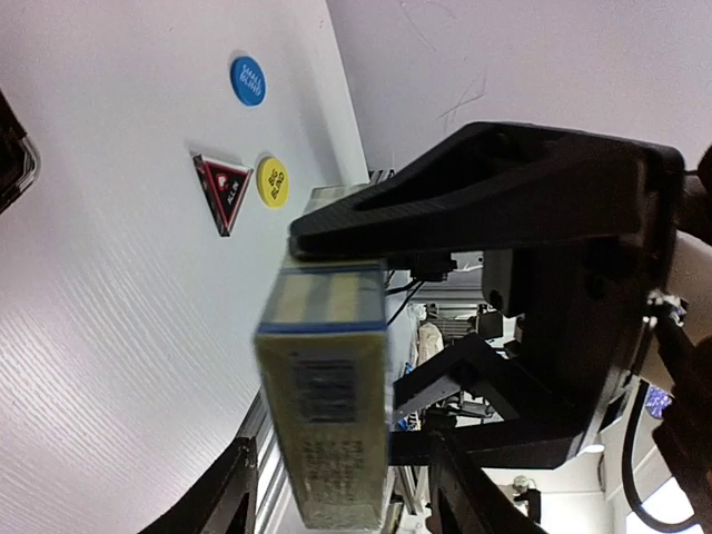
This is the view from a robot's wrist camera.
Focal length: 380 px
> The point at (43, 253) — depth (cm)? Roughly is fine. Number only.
15
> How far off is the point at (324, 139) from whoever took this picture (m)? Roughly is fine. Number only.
0.49
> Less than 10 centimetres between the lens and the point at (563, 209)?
yes
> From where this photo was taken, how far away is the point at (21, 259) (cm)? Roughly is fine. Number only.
14
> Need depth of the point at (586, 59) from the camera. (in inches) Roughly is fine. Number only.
19
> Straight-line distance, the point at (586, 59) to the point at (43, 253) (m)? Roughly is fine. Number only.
0.71
